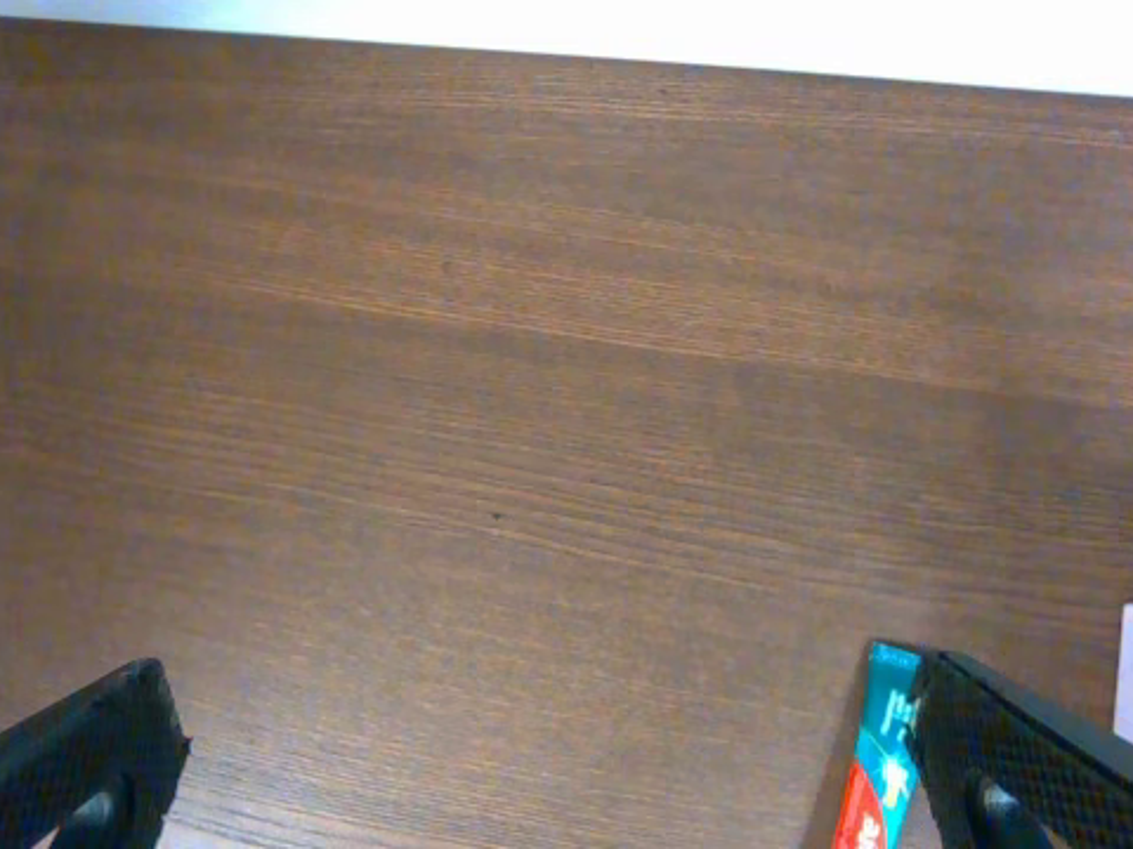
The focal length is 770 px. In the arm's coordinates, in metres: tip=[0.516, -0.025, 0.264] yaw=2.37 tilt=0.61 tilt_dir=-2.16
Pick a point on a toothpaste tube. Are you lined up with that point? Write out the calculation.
Toothpaste tube: pixel (886, 777)
Spot straight below the gripper: (620, 580)
Error right in the image ≈ 0.113 m
Error up in the image ≈ -0.078 m
Image right, in the arm's axes = (cos(yaw), sin(yaw)) = (cos(2.37), sin(2.37)) = (-0.717, 0.697)
Image up, in the arm's axes = (-sin(yaw), cos(yaw)) = (-0.697, -0.717)
Move = error right × image right + error up × image up = 0.113 × (-0.717, 0.697) + (-0.078) × (-0.697, -0.717) = (-0.027, 0.135) m
Goal = tip + move = (0.516, -0.025) + (-0.027, 0.135) = (0.489, 0.110) m
Length of the move = √((-0.027)² + 0.135²) = 0.138 m
Lined up (within 0.02 m)? 0.138 ≥ 0.02, so no
